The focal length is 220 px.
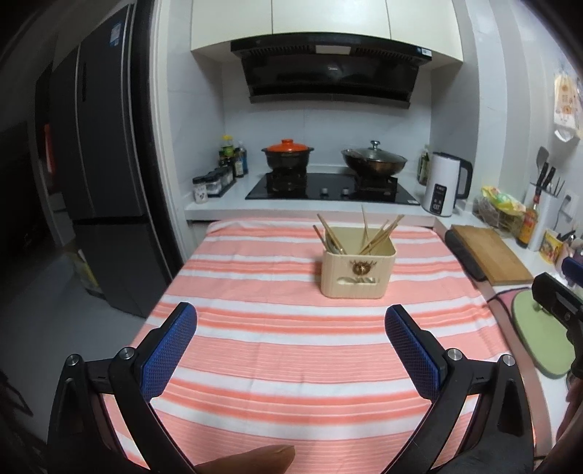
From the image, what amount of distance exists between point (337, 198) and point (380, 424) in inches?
31.92

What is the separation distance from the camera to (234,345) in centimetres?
40.4

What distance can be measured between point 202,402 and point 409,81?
4.668ft

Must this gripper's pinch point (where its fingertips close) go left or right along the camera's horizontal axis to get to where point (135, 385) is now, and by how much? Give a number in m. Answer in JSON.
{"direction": "left", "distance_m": 0.050}

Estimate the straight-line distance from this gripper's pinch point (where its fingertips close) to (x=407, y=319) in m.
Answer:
0.069

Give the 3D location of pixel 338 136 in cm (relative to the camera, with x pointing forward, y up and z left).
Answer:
(118.6, 60.4, -28.5)

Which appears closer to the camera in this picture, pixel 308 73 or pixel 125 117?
pixel 125 117

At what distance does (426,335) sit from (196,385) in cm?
39.6

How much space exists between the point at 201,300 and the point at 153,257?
0.628m

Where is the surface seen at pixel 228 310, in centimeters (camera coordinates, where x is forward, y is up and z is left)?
(48.2, -15.7, 13.9)

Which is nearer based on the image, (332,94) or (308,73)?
(308,73)

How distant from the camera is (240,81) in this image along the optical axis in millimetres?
1055

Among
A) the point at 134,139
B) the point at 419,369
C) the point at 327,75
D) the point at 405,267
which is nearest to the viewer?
the point at 419,369

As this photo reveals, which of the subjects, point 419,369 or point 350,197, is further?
point 350,197

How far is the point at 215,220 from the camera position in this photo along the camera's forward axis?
864 millimetres

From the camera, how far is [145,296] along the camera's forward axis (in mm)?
1113

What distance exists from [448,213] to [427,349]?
2.952 ft

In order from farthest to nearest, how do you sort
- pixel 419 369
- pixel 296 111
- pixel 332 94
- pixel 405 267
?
pixel 296 111
pixel 332 94
pixel 405 267
pixel 419 369

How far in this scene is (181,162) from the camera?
2.679 ft

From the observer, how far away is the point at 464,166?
0.640 m

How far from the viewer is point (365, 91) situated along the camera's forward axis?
0.938 m

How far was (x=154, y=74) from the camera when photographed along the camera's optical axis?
523mm

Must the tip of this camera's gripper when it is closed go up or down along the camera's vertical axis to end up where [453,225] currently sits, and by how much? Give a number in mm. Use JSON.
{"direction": "up", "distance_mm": 92}

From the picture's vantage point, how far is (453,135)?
82.0cm

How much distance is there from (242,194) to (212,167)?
292mm

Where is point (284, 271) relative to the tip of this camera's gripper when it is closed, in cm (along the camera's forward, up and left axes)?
(46.9, -4.5, 1.4)

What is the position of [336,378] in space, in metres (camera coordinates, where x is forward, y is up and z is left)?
(0.336, -0.240, -0.082)
